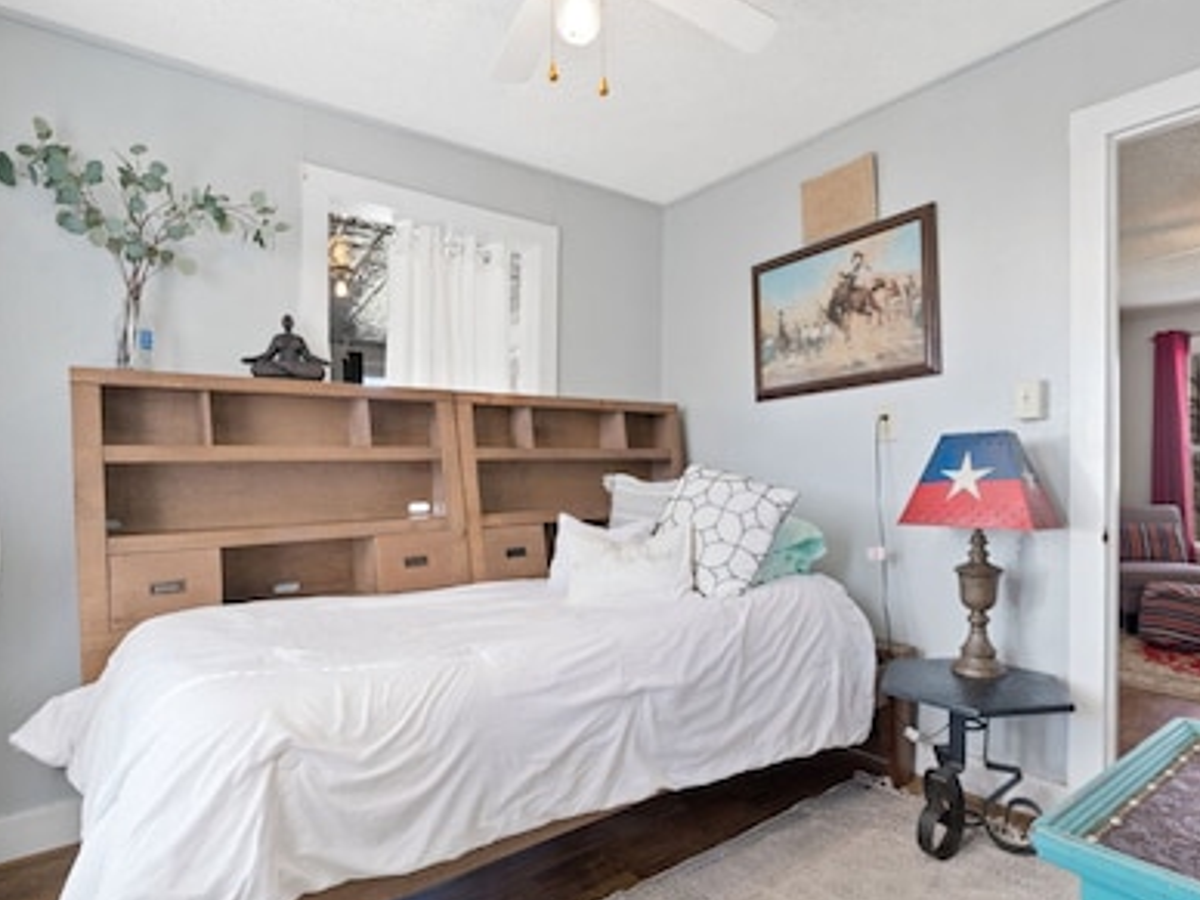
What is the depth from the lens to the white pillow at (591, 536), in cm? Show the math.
Edge pixels: (555, 523), (653, 523)
True span across the view ~ 34.8 cm
Span in pixels = 653 - 555 = 98 px
Focal length ~ 710 px
Distance from the camera = focal length * true span / span in pixels = 710 * 34.8 / 98 = 252.1 cm
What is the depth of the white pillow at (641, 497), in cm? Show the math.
Edge pixels: (602, 483), (679, 483)
True span across the view ~ 32.3 cm
Span in pixels = 679 - 602 = 77 px
Distance from the camera = focal length * true span / span in pixels = 710 * 32.3 / 77 = 297.8 cm
